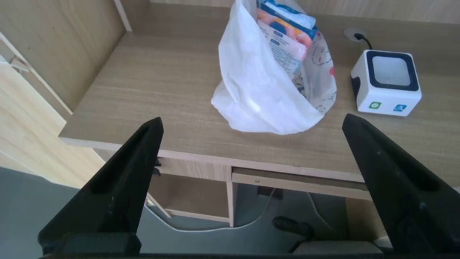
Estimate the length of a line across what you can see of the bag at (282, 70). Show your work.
Actual size ≈ 21.1 cm
Edge pixels: (219, 62), (334, 77)
Apparent size = √((334 - 219)² + (77 - 62)²) = 116 px
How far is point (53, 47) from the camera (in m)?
0.43
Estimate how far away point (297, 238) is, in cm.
95.9
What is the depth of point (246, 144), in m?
0.41
